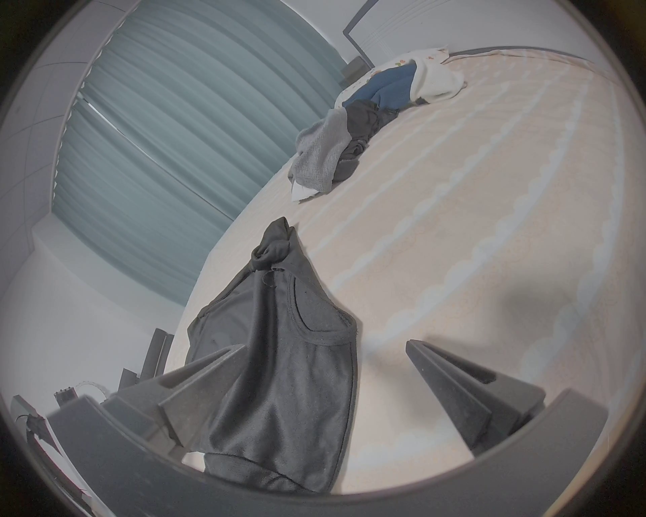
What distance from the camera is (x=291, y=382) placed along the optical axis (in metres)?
0.147

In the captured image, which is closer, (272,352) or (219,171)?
(272,352)

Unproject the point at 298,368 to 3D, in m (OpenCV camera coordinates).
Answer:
(-0.023, 0.107, 0.153)

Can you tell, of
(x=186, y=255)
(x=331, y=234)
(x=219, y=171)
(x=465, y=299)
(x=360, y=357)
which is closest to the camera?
(x=465, y=299)

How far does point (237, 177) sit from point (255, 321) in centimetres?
153.0

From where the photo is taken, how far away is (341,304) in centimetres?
16.7

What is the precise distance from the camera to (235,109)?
1.011 m

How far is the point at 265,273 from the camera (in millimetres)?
272

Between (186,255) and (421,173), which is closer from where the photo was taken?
(421,173)

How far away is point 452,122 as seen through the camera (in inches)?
7.39

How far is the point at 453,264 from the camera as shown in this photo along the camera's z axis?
0.112 m

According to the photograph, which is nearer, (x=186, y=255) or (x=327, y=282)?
(x=327, y=282)

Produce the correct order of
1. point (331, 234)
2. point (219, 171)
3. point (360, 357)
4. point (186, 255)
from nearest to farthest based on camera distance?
point (360, 357) → point (331, 234) → point (219, 171) → point (186, 255)

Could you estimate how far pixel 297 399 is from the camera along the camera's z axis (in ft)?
0.432

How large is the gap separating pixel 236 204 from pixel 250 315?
151.6 cm

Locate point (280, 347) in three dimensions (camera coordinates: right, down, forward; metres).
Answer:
(-0.049, 0.103, 0.186)

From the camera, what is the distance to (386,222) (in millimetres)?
183

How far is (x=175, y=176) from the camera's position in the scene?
1.170 metres

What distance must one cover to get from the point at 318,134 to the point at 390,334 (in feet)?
1.124

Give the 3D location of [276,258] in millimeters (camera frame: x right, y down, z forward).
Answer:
(-68, 0, 253)

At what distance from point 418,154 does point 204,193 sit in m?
1.718

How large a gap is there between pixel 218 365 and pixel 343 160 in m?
0.342

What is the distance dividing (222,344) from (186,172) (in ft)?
5.334
